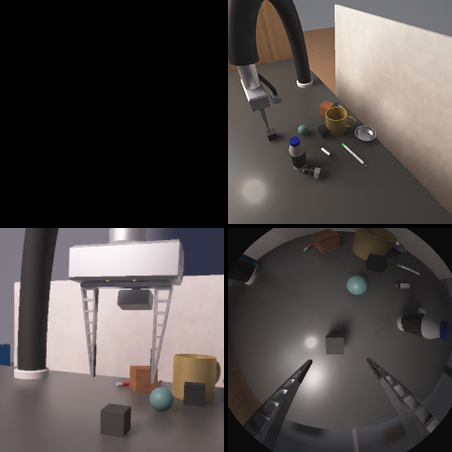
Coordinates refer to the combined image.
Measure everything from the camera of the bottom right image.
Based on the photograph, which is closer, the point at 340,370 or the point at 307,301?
the point at 307,301

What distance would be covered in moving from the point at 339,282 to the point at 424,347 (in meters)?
0.359

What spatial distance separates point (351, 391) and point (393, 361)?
157 mm

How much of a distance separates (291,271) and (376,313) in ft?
0.765

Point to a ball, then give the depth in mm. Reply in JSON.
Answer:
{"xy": [357, 284], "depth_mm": 109}

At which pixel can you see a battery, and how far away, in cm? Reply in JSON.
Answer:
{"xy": [402, 285], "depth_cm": 12.4}

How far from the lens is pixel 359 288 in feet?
0.370

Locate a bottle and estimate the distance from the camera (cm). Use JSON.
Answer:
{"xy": [424, 325], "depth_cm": 8.2}

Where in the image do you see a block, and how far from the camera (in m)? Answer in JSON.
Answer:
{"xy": [335, 344], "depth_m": 0.141}

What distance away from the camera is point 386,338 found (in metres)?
0.172

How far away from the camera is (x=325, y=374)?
7.70 inches

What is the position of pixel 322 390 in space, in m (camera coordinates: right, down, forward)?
(-0.053, 0.157, 0.214)

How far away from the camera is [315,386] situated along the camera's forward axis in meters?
0.209

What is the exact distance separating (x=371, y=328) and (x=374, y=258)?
155 mm

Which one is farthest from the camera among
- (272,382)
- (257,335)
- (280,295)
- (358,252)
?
(272,382)

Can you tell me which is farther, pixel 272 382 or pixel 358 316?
pixel 272 382

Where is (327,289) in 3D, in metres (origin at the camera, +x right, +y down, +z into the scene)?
(-0.025, -0.104, 0.144)

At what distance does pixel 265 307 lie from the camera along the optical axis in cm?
14.5

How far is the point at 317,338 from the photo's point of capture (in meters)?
0.171

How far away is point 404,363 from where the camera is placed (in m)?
0.194

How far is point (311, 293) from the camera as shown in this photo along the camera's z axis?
0.145 m
